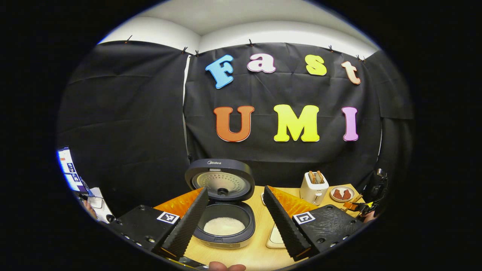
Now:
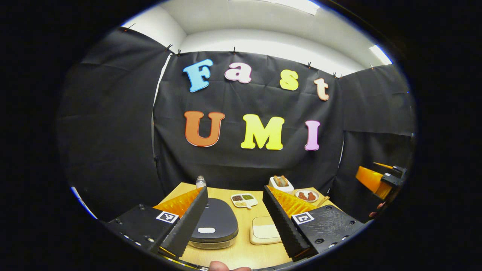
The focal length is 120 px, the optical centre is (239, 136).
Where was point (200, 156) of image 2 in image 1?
[232, 151]
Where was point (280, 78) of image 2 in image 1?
[306, 64]
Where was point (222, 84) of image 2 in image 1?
[247, 77]
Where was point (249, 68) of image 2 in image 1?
[270, 57]
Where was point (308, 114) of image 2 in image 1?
[343, 100]
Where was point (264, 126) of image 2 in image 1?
[297, 116]
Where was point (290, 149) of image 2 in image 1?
[327, 140]
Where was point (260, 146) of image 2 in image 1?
[295, 138]
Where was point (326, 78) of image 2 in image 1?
[352, 61]
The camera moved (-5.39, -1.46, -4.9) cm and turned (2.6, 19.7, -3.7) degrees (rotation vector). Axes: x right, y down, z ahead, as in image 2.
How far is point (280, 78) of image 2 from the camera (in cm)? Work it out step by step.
In image 1: (306, 64)
Lens distortion: too large to triangulate
Depth ≈ 88.1 cm
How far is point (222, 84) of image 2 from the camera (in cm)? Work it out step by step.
In image 1: (247, 77)
Lens distortion: too large to triangulate
Depth ≈ 85.9 cm
